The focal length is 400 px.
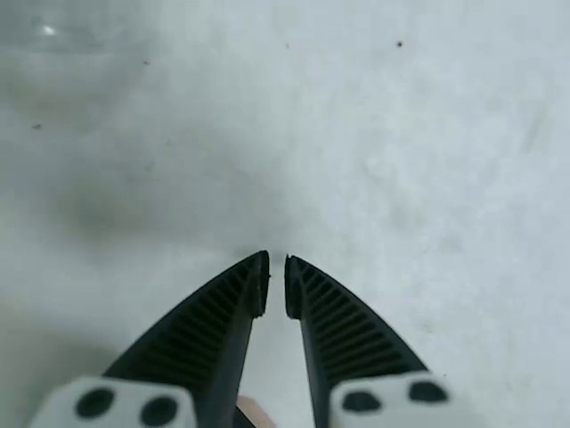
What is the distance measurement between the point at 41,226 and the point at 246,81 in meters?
0.09

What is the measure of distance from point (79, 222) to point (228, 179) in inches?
2.11

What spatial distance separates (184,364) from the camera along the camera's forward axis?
8.6 centimetres

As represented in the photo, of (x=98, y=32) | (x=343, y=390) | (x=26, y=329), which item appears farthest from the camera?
(x=26, y=329)

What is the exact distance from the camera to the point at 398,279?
14.3cm

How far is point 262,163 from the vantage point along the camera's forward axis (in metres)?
0.13

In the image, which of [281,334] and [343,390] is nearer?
[343,390]

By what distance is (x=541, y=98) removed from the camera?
117mm

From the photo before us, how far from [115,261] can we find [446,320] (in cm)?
12.2

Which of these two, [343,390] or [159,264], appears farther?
[159,264]

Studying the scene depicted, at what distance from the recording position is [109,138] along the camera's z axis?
0.409 feet

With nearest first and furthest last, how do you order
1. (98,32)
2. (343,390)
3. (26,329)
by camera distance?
(343,390) → (98,32) → (26,329)

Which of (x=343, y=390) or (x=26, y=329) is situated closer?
(x=343, y=390)

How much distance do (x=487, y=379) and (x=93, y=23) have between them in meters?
0.18

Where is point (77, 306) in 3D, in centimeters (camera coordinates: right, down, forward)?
(-8.0, 3.4, 15.0)

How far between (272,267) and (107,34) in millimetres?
88

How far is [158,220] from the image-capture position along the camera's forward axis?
135mm

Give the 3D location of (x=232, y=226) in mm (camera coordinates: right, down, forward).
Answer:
(-21, 4, 136)

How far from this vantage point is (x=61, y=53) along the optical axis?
11.5 centimetres

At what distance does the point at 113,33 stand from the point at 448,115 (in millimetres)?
99

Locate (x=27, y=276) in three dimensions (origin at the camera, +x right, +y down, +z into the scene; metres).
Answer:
(-0.096, 0.022, 0.145)

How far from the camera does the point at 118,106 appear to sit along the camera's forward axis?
12.1cm

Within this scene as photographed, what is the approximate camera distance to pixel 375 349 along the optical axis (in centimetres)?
9.0
